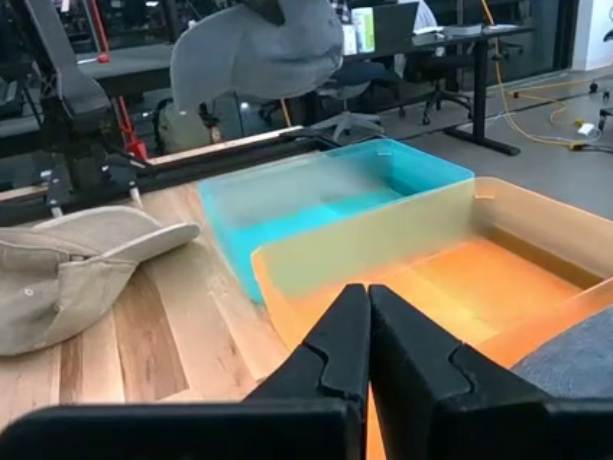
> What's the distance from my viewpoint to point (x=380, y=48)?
96.6 in
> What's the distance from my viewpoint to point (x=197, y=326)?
16.2 in
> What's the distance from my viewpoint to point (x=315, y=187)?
24.2 in
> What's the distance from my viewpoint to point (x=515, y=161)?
116.3 in
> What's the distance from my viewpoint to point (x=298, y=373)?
2.5 in
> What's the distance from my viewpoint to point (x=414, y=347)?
2.9 in
